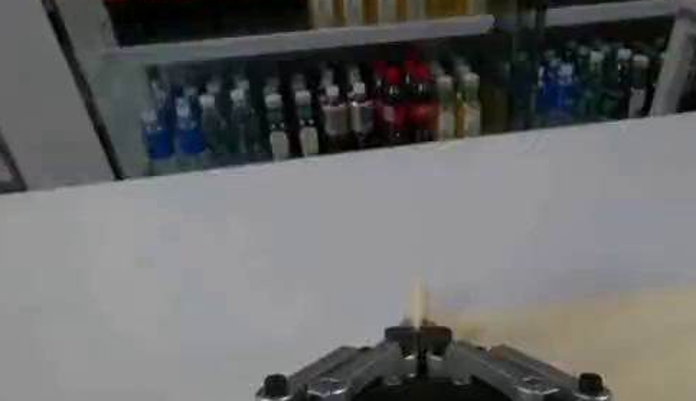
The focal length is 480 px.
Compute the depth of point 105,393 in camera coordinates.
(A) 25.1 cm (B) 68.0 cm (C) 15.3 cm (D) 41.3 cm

(A) 25.1 cm

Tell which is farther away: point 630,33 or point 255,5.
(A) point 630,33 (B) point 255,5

(A) point 630,33

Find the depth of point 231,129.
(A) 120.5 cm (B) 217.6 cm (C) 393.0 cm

(A) 120.5 cm

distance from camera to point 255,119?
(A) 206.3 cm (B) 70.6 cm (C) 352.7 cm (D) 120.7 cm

(D) 120.7 cm

